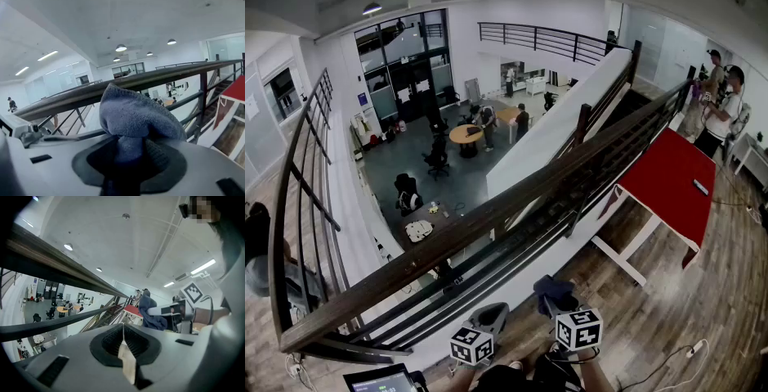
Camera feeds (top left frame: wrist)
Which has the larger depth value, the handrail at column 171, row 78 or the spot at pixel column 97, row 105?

the spot at pixel column 97, row 105

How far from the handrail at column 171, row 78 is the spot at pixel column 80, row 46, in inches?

124.1 inches

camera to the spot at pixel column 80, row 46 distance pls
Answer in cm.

241.3 centimeters

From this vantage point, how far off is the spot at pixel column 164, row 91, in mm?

9556 millimeters

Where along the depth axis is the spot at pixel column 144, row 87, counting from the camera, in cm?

40.7 centimeters

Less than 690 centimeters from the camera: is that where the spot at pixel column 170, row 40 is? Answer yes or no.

yes

